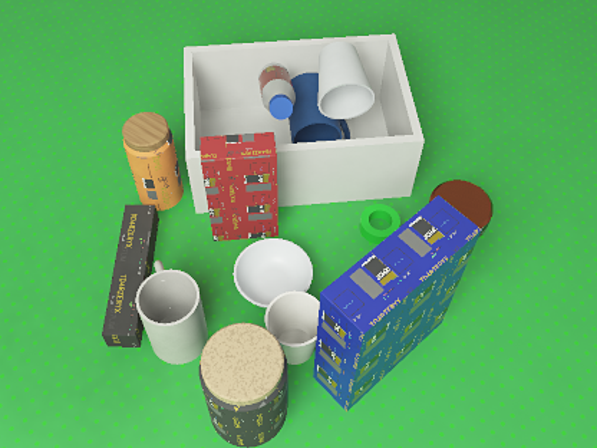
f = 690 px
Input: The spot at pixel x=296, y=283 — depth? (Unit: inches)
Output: about 34.9 inches
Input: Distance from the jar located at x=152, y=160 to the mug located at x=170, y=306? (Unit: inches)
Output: about 7.1 inches
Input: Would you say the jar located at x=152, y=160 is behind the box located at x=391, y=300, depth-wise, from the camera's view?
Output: yes
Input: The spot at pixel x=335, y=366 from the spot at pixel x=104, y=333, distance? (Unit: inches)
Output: about 10.9 inches
